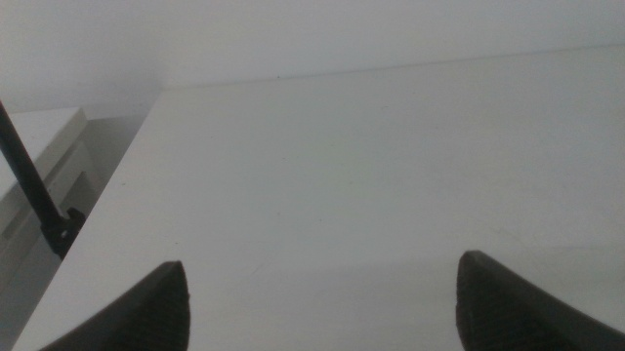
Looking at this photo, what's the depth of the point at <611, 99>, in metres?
0.49
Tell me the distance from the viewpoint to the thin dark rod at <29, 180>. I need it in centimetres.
43
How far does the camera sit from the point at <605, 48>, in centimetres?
61
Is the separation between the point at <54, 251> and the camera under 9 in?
No.
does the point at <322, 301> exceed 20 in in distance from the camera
No.
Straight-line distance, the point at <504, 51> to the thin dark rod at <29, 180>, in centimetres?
58
